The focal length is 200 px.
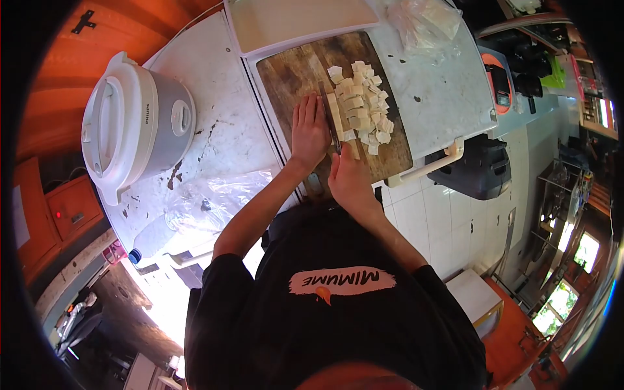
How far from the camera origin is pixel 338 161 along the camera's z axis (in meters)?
0.356

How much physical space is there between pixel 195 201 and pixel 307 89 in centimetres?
42.3

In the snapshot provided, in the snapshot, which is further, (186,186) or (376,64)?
(186,186)

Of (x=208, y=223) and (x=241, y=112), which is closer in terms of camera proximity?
(x=241, y=112)

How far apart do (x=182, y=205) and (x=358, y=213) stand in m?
0.482

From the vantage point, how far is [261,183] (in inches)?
19.26

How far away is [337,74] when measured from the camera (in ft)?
1.342

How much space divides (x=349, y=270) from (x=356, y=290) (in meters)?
0.037

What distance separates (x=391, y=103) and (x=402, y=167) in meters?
0.171

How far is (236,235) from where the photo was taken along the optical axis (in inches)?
13.56

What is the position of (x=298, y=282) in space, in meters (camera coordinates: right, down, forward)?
(-0.029, 0.112, 0.244)

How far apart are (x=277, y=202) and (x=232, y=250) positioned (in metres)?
0.130

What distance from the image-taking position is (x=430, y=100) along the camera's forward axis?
466 millimetres

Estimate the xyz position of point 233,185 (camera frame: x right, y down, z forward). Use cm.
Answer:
(-22.0, -2.6, 47.7)

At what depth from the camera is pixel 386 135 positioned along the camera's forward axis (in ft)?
1.519

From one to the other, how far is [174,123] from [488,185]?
1.325 metres

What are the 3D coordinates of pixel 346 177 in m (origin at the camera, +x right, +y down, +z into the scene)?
(0.043, -0.031, 0.324)

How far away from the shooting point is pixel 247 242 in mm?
352

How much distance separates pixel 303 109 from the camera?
391mm

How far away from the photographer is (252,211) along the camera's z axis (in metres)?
0.367

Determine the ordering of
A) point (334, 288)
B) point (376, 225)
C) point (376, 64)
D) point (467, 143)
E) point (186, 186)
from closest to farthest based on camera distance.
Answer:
1. point (334, 288)
2. point (376, 225)
3. point (376, 64)
4. point (186, 186)
5. point (467, 143)

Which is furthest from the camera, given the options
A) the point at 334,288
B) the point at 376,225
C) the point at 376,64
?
the point at 376,64
